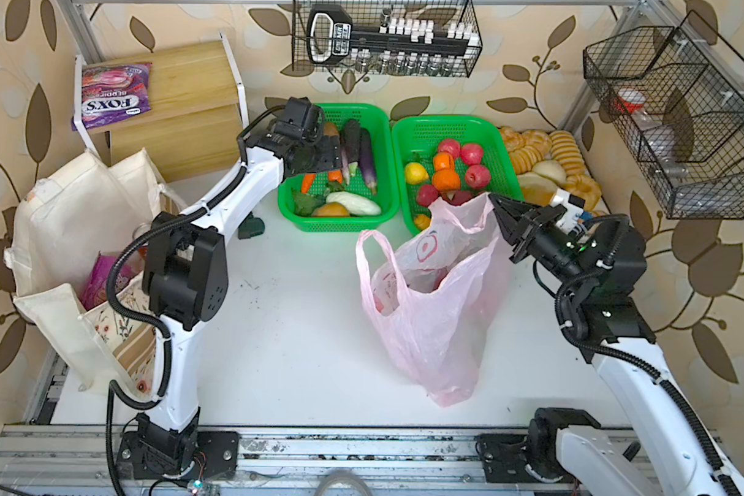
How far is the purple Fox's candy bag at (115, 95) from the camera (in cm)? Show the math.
True span: about 12.1 cm
Opposite edges: (80, 95), (150, 95)
Apparent span = 150 - 80 = 70 px
Focal length: about 450 px
Depth = focal length * true span / apparent span = 450 * 12.1 / 70 = 77.8 cm
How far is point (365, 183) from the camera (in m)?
1.105
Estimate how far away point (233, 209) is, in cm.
58.8
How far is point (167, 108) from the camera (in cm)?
81.9
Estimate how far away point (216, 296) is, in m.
0.577
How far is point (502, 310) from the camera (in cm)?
91.5
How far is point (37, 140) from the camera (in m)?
0.839
